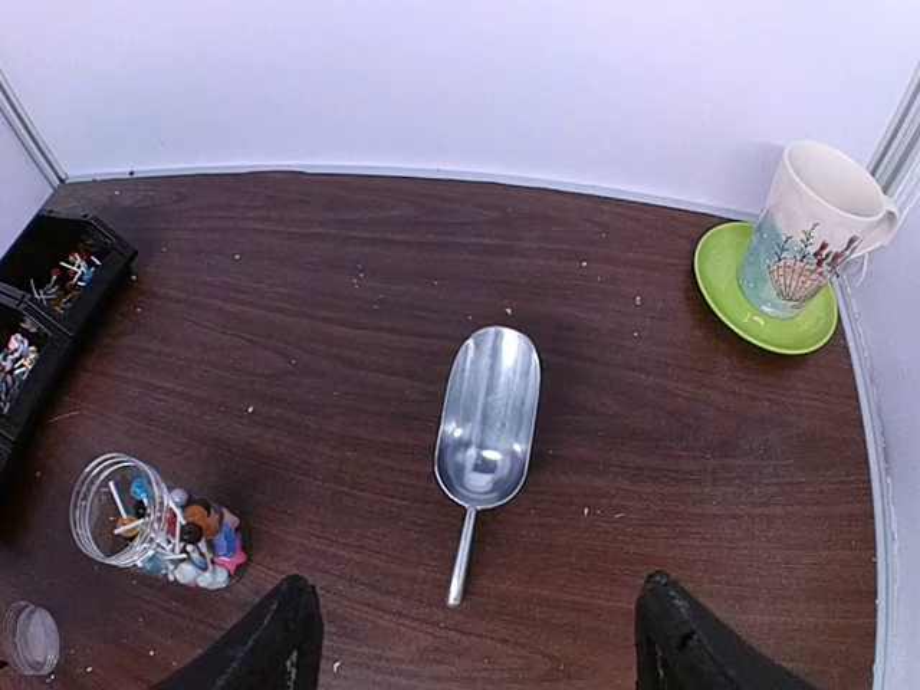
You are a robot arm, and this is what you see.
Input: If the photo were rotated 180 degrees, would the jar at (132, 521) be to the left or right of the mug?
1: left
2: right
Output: 2
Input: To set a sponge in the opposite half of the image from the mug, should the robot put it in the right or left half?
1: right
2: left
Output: 2
